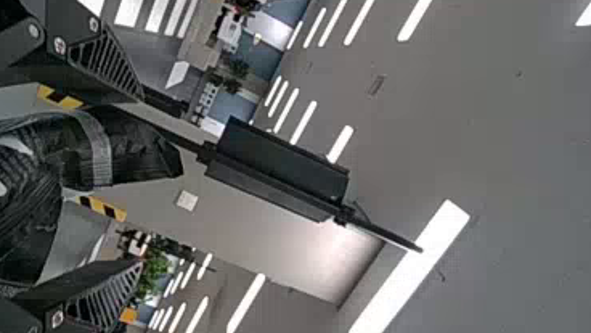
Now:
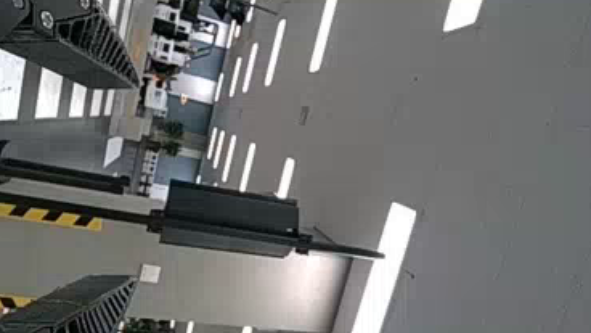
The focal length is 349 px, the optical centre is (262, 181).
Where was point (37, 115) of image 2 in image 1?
[117, 20]
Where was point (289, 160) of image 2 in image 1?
[348, 128]
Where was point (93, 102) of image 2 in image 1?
[170, 20]
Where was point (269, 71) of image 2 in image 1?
[352, 29]
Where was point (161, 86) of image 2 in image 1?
[238, 20]
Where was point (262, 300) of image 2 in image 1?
[285, 255]
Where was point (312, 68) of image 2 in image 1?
[401, 36]
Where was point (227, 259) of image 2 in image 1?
[262, 208]
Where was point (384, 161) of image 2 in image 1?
[451, 155]
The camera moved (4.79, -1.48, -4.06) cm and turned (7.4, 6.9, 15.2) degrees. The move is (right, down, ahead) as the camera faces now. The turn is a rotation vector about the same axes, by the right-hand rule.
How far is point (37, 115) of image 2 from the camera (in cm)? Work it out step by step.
In image 1: (117, 20)
Lens distortion: small
With the camera's turn undone = (117, 20) rotated by (-7.4, -6.9, -15.2) degrees = (40, 112)
Disparity in x = 40 - 37 = 3 px, too small to triangulate
Depth: about 287.4 cm
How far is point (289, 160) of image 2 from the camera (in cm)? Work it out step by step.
In image 1: (348, 128)
Lens distortion: small
With the camera's turn undone = (348, 128) rotated by (-7.4, -6.9, -15.2) degrees = (294, 159)
Disparity in x = 294 - 289 = 5 px, too small to triangulate
Depth: about 455.3 cm
